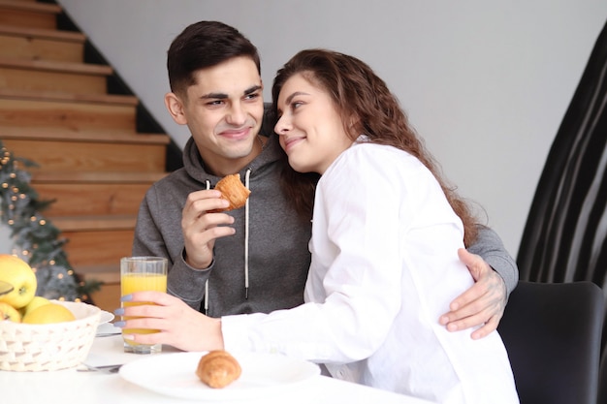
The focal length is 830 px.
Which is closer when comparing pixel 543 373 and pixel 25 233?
pixel 543 373

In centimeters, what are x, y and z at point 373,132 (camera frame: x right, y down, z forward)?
(15, -15, 175)

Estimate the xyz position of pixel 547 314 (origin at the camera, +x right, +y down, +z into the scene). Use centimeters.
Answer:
(42, 19, 143)

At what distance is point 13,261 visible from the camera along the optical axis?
1258mm

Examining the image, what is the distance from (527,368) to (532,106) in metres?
1.30

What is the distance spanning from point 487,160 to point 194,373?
5.77 feet

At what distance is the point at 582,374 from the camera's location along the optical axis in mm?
1330

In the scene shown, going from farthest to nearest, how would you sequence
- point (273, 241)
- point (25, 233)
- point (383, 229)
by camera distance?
point (25, 233)
point (273, 241)
point (383, 229)

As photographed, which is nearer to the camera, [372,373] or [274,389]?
[274,389]

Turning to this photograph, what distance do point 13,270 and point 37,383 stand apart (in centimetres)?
20

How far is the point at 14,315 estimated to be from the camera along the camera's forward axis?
120cm

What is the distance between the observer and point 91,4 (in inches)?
202

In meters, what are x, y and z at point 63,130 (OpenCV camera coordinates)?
(-1.28, -0.38, 4.43)

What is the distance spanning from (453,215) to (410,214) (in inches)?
4.7

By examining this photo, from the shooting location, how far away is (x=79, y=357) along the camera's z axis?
1.20m

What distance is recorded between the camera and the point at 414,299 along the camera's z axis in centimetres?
138

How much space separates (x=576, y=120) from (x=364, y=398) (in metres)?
1.61

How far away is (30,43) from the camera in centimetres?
504

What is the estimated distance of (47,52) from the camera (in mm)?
5105

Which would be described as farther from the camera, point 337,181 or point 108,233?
point 108,233

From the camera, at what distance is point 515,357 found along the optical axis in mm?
1457

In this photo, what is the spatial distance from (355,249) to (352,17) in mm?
2009

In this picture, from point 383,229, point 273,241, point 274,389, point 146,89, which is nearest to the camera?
point 274,389
